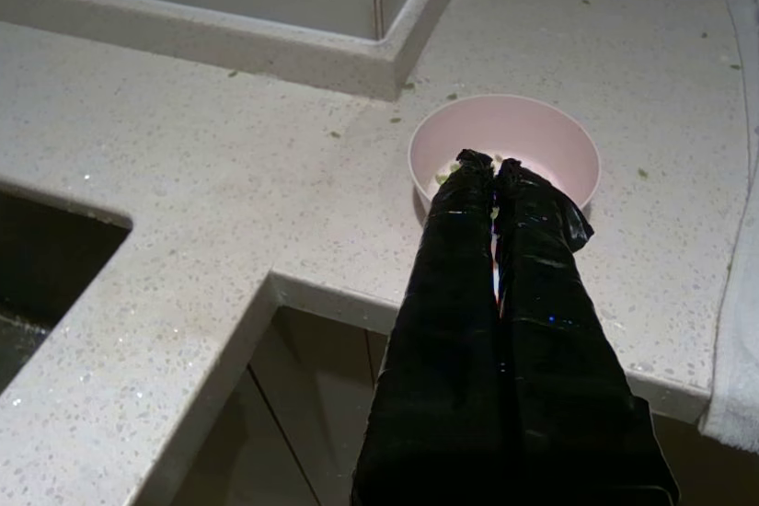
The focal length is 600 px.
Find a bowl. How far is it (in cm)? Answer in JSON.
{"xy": [506, 139], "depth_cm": 42.5}
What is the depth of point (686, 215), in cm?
40.9
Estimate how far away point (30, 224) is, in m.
0.439
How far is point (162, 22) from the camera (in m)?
0.474
